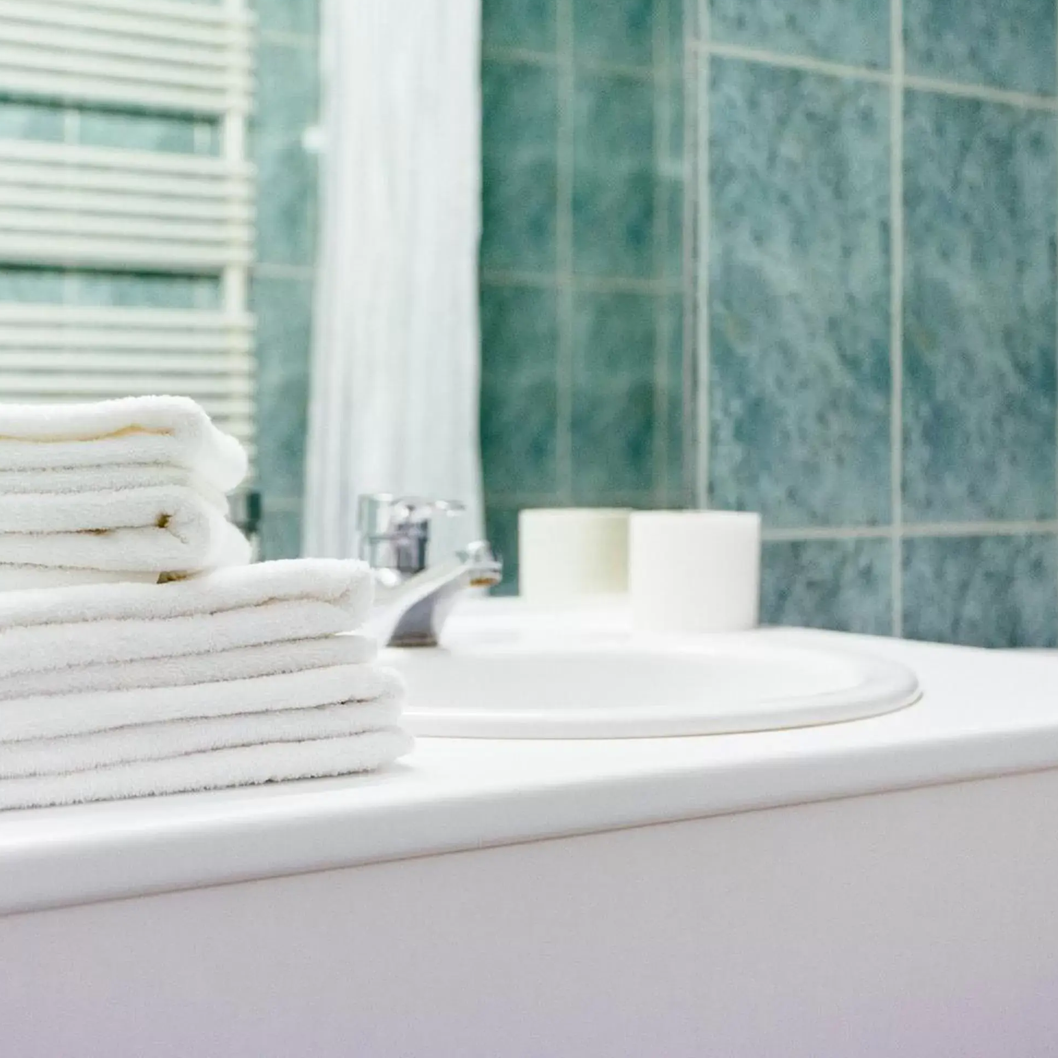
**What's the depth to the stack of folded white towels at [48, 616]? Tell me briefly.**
It's about 114 cm away.

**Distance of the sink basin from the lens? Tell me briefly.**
159 cm.

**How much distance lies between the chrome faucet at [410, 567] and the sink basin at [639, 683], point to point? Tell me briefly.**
roughly 20 cm

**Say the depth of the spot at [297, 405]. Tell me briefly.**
About 172 cm from the camera.

